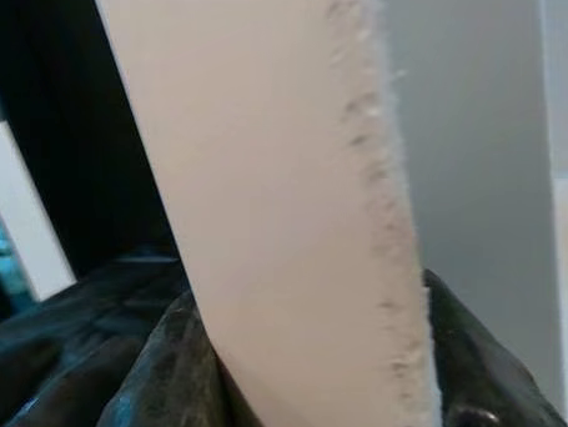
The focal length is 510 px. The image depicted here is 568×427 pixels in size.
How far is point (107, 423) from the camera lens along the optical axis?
0.203 feet

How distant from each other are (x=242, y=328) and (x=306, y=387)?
0.036 ft

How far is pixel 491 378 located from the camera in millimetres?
63

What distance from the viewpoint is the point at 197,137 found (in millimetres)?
62

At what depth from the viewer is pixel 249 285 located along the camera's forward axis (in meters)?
0.06

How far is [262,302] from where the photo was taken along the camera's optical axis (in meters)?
0.06

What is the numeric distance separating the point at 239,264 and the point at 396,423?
27mm

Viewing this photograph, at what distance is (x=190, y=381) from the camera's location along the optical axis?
0.207ft

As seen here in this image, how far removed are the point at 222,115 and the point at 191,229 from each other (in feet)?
0.05

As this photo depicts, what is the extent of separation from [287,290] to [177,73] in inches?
1.16

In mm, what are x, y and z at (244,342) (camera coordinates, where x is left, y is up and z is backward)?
(5, -17, -67)

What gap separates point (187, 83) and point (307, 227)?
0.074 feet

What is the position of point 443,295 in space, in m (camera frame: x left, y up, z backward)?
(-0.024, -0.012, -0.077)

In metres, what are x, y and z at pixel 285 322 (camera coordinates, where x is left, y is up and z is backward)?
(0.000, -0.014, -0.063)

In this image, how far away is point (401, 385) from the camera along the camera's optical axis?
2.40 inches

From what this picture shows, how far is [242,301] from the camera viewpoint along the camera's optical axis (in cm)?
6.6

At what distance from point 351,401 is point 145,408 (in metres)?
0.03

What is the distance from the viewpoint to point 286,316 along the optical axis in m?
0.06
